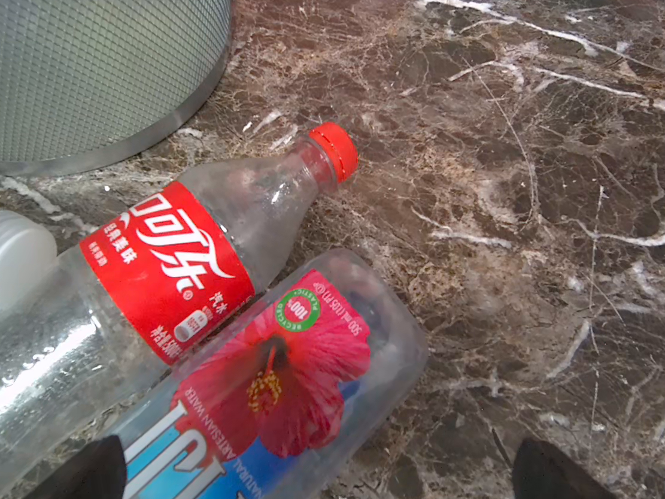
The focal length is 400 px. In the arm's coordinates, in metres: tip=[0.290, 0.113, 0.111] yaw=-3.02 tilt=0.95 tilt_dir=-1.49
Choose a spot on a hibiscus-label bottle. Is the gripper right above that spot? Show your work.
Hibiscus-label bottle: at (251, 426)
Where the gripper would land: (304, 462)
Gap right in the picture ~ -0.017 m
Gap up in the picture ~ 0.009 m
Picture right, in the arm's axes = (cos(yaw), sin(yaw)) = (cos(-3.02), sin(-3.02)) = (-0.993, -0.121)
Picture up, in the arm's axes = (-sin(yaw), cos(yaw)) = (0.121, -0.993)
Move = gap right * picture right + gap up * picture up = -0.017 * (-0.993, -0.121) + 0.009 * (0.121, -0.993) = (0.018, -0.007) m
Goal = tip + move = (0.290, 0.113) + (0.018, -0.007) = (0.308, 0.106) m
Length of the move = sqrt(0.018**2 + (-0.007)**2) = 0.019 m
Lined up (within 0.02 m)? 0.019 < 0.02, so yes
